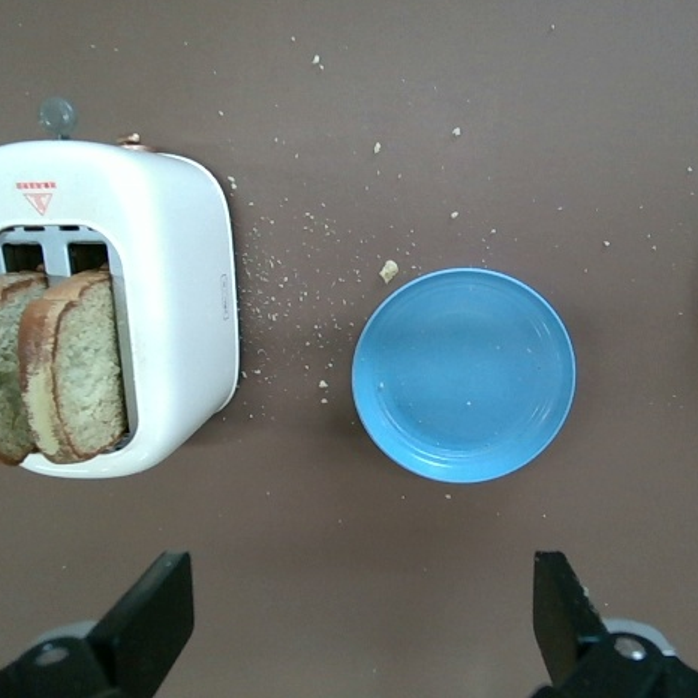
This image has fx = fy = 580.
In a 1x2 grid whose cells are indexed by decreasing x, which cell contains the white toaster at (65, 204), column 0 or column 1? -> column 1
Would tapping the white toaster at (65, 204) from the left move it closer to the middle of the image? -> yes
